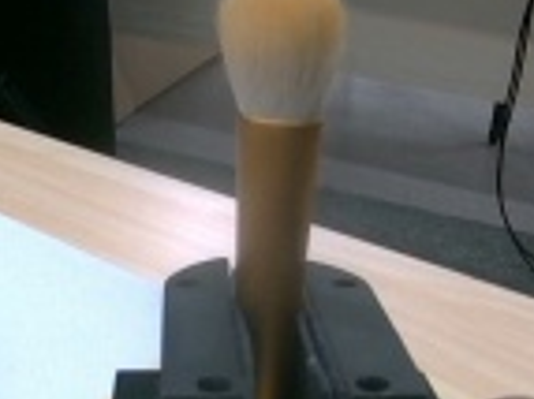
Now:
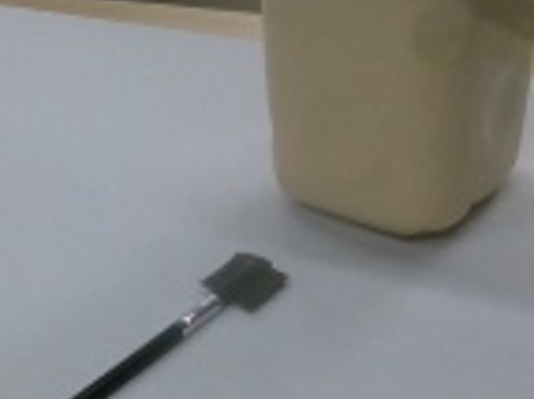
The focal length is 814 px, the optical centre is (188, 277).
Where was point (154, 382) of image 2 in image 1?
out of view
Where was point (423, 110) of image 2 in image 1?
out of view
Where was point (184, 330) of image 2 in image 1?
out of view
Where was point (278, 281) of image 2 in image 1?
out of view
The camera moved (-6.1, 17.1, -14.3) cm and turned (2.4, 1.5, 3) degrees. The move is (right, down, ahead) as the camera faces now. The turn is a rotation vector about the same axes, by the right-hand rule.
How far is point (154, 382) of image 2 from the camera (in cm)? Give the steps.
Match in image 1: out of view, so can't triangulate
Estimated depth: about 26.5 cm
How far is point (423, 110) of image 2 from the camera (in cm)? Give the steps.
Match in image 1: out of view, so can't triangulate
Estimated depth: about 27.5 cm
